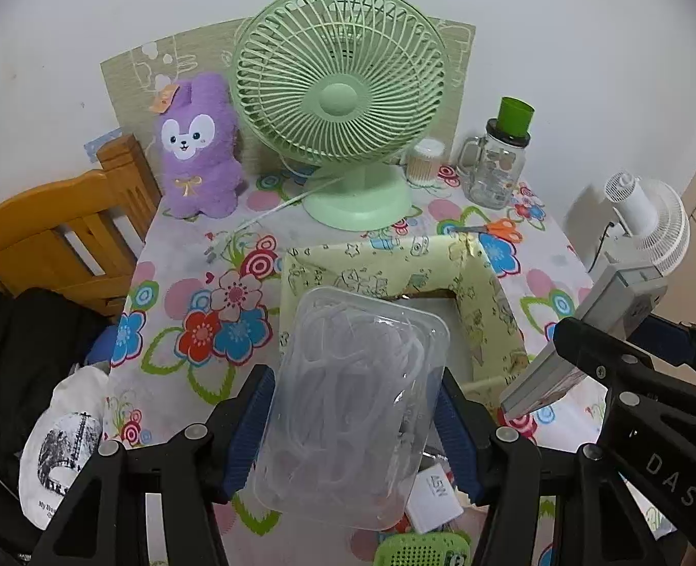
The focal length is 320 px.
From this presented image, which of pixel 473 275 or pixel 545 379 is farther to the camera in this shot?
pixel 473 275

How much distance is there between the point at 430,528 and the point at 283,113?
0.403m

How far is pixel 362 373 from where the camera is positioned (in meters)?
0.111

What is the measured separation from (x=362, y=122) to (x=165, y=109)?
1.009ft

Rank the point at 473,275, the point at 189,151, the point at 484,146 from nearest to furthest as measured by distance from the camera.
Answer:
1. the point at 473,275
2. the point at 189,151
3. the point at 484,146

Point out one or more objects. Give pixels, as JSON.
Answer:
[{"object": "clear plastic case", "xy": [353, 408]}]

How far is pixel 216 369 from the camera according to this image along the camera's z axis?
0.316m

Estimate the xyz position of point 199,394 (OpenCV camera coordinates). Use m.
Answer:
(-0.160, 0.120, 0.297)

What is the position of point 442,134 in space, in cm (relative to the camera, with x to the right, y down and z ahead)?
(17.4, -27.5, 51.6)

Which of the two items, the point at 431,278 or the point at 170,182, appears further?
the point at 170,182

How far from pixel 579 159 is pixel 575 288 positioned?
43.1 cm

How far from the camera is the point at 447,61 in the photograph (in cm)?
23.1

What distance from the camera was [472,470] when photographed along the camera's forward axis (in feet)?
0.215

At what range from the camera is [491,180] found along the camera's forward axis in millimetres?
440

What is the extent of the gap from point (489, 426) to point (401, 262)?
24.1 cm

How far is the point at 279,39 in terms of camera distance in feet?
0.672

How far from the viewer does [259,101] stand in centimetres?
25.8

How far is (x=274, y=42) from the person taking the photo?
0.206 metres
